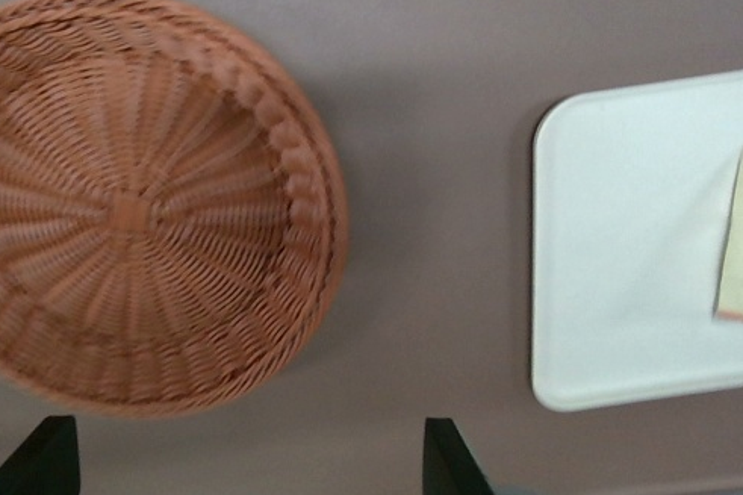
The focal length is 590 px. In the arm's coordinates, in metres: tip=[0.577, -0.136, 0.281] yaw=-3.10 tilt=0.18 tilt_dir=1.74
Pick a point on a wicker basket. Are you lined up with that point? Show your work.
Wicker basket: at (118, 193)
Going straight down, the gripper lands at: (270, 186)
Error right in the image ≈ -0.105 m
Error up in the image ≈ -0.003 m
Image right, in the arm's axes = (cos(yaw), sin(yaw)) = (cos(-3.10), sin(-3.10)) = (-0.999, -0.042)
Image up, in the arm's axes = (-sin(yaw), cos(yaw)) = (0.042, -0.999)
Move = error right × image right + error up × image up = -0.105 × (-0.999, -0.042) + (-0.003) × (0.042, -0.999) = (0.105, 0.007) m
Target = tip + move = (0.577, -0.136) + (0.105, 0.007) = (0.682, -0.129) m
Distance to move = √(0.105² + 0.007²) = 0.105 m
Lined up (within 0.02 m)? 0.105 ≥ 0.02, so no
